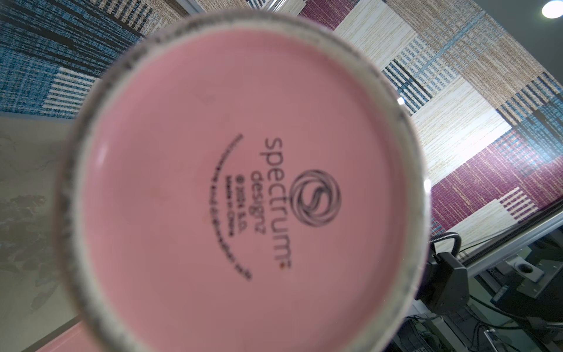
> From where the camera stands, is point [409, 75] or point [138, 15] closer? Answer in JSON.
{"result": "point [138, 15]"}
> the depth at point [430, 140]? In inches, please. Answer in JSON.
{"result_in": 24.1}
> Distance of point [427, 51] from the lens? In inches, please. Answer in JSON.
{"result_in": 23.1}
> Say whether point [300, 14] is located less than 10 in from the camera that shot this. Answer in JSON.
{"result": false}
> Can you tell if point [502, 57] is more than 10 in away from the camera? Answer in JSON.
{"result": true}
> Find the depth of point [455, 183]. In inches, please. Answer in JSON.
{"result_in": 23.9}
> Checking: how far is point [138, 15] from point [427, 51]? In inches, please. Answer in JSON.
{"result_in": 30.8}
